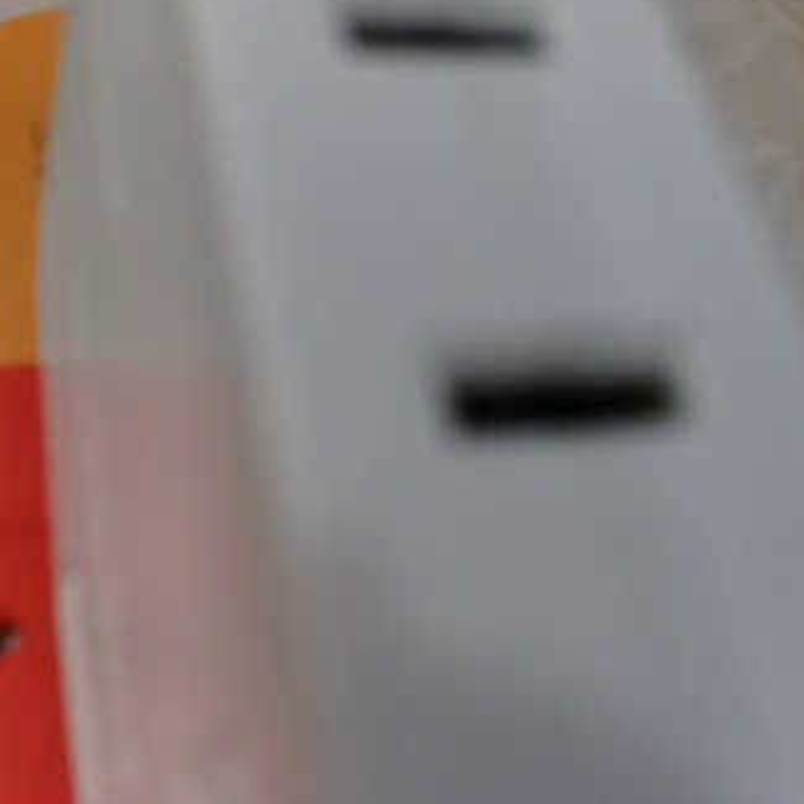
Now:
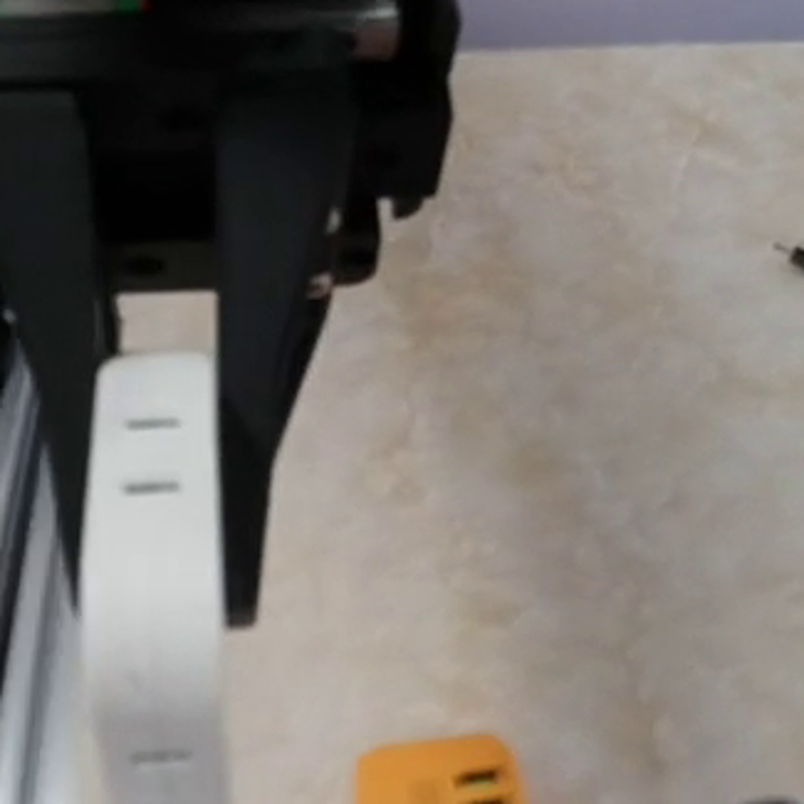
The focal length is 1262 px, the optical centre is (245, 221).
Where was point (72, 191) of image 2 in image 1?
out of view
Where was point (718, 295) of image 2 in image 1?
out of view
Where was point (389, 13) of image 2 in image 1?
out of view
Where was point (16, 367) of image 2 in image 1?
out of view
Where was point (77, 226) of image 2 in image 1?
out of view
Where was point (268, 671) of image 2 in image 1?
out of view
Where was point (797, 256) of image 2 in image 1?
out of view
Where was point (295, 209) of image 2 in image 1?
out of view
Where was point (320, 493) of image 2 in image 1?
out of view
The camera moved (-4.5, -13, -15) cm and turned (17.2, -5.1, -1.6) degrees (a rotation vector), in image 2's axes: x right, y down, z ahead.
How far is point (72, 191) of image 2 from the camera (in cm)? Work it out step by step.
In image 1: out of view, so can't triangulate
Estimated depth ≈ 18.4 cm
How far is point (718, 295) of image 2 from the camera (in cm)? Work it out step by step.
In image 1: out of view, so can't triangulate
Estimated depth ≈ 54.6 cm
